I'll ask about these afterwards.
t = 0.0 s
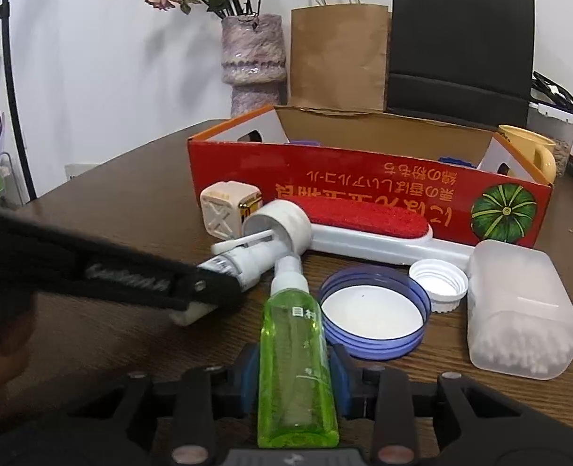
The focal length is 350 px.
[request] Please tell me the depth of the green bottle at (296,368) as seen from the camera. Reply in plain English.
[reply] The green bottle at (296,368) sits 11.2 cm from the camera.
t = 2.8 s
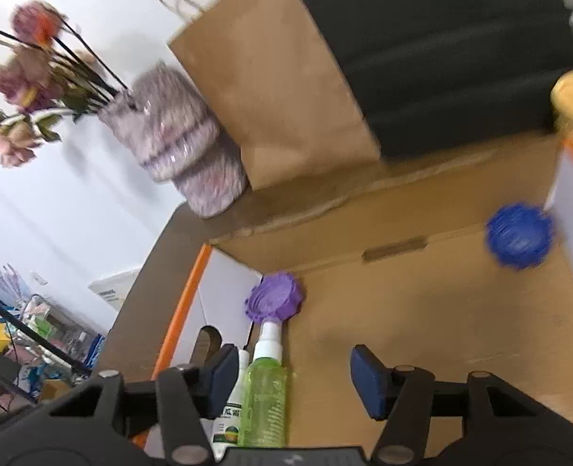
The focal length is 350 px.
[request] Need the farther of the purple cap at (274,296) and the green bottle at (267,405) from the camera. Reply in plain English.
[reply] Looking at the purple cap at (274,296) and the green bottle at (267,405), the one further back is the purple cap.
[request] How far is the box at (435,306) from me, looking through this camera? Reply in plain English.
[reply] As far as I can tell, the box at (435,306) is 23.5 cm from the camera.
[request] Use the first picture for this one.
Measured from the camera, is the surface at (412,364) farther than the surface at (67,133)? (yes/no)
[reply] No
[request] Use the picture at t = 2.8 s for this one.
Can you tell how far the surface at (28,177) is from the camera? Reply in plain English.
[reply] The surface at (28,177) sits 77.3 cm from the camera.
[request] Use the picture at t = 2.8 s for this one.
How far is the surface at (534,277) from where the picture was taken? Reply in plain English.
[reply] Measured from the camera, the surface at (534,277) is 20.2 cm away.
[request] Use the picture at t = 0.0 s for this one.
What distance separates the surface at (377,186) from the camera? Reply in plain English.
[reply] From the lens, the surface at (377,186) is about 27.6 cm away.
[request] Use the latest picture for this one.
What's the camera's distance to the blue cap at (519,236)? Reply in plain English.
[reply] The blue cap at (519,236) appears at a camera distance of 21.2 cm.
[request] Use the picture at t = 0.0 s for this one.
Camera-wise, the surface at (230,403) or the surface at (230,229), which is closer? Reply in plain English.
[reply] Comparing how far the surface at (230,403) and the surface at (230,229) are from the camera, the nearer is the surface at (230,403).
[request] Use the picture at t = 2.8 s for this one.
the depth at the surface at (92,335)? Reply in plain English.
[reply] The surface at (92,335) sits 161.5 cm from the camera.
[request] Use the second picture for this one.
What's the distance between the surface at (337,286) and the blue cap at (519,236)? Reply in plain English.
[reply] The straight-line distance between the surface at (337,286) and the blue cap at (519,236) is 15.8 cm.
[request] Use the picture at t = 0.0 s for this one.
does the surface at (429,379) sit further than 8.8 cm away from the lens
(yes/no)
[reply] Yes
